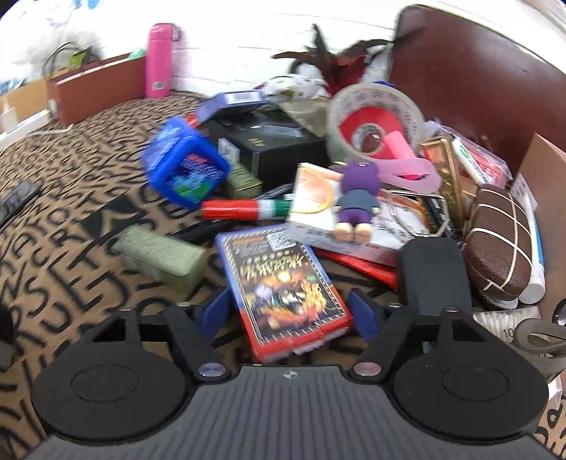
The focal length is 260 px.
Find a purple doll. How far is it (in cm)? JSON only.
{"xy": [356, 206], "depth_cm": 16.0}
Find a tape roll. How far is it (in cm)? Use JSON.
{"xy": [364, 110], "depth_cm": 23.9}
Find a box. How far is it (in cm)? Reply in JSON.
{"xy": [266, 141], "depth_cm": 22.7}
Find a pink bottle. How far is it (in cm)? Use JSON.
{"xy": [162, 34], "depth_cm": 41.6}
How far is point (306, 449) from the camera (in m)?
0.035
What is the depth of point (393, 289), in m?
0.172
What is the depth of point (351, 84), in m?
0.345
